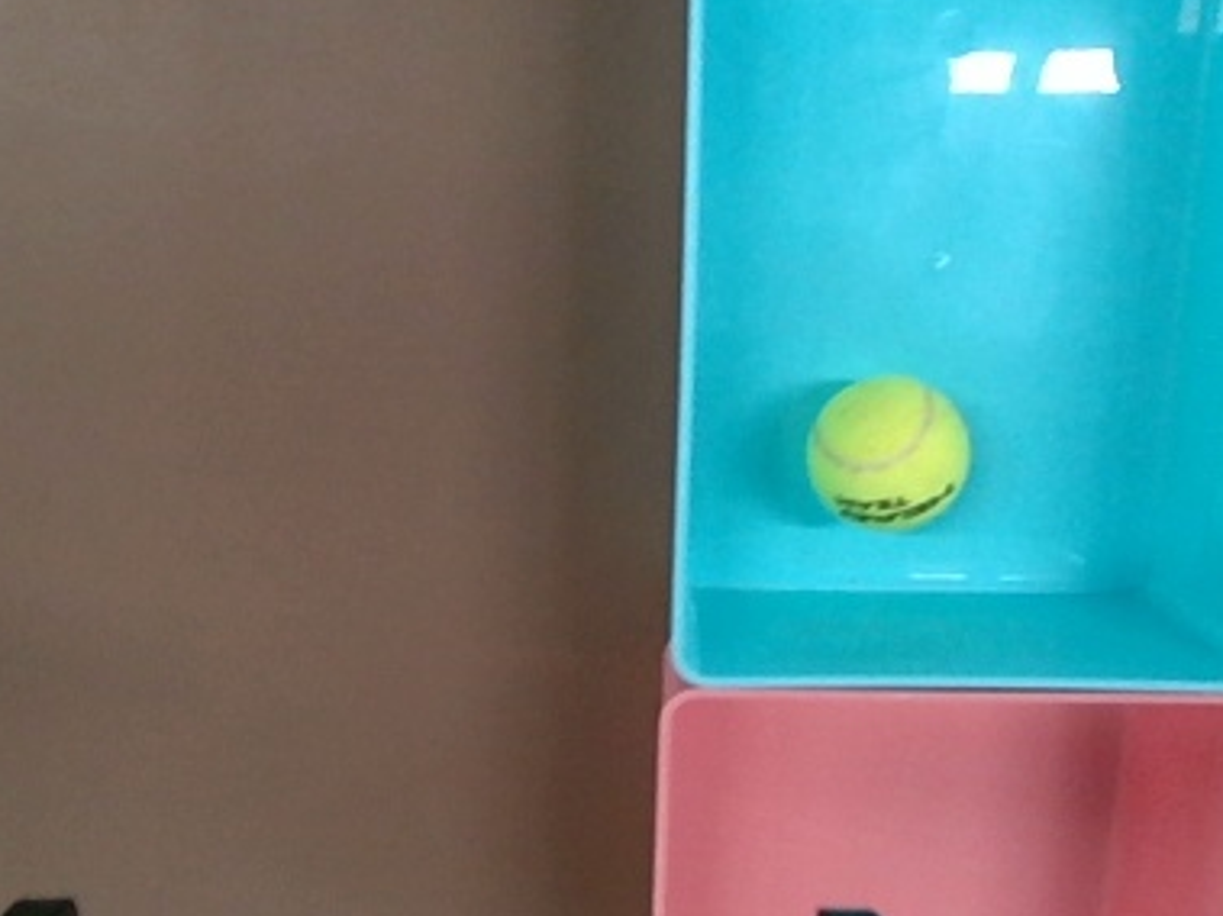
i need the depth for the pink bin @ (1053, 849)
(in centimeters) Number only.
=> 59.3
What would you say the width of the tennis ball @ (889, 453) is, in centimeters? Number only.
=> 6.6
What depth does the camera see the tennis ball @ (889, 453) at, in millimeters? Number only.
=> 507
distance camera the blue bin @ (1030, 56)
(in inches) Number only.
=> 20.7
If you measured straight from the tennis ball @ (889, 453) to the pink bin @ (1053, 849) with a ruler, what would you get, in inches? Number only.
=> 9.1
